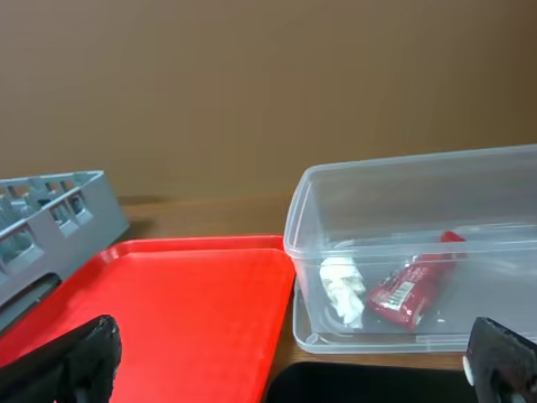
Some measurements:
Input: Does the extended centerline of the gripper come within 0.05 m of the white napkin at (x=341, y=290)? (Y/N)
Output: N
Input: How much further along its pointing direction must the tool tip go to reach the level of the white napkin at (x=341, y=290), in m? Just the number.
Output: 0.171
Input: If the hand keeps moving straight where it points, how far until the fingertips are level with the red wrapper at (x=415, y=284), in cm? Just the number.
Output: 15.6
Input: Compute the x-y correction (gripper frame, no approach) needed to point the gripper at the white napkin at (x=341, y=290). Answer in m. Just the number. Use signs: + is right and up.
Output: 0.038, -0.122
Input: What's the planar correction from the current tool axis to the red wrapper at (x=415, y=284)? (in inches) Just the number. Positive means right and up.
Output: 3.7, -4.1
